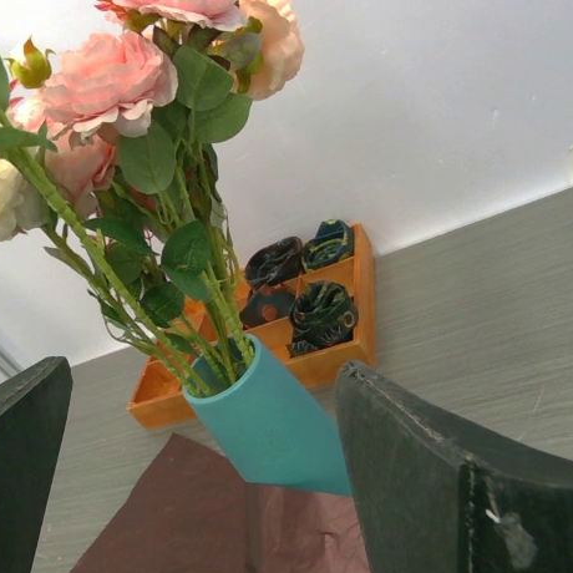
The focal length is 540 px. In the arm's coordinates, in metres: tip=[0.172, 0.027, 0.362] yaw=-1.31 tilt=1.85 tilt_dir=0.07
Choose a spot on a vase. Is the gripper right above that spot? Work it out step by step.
Vase: pixel (272, 429)
Spot straight below the gripper: below the image
Offset right in the image: about -0.057 m
Offset up in the image: about 0.167 m
Image right, in the arm's axes = (cos(yaw), sin(yaw)) = (cos(-1.31), sin(-1.31)) = (0.258, -0.966)
Image up, in the arm's axes = (-sin(yaw), cos(yaw)) = (0.966, 0.258)
Move = offset right * image right + offset up * image up = -0.057 * (0.258, -0.966) + 0.167 * (0.966, 0.258) = (0.147, 0.098) m
New position = tip + move = (0.172, 0.027) + (0.147, 0.098) = (0.319, 0.125) m
Distance to move = sqrt(0.147^2 + 0.098^2) = 0.177 m
Lined up (within 0.02 m)? 0.177 >= 0.02, so no
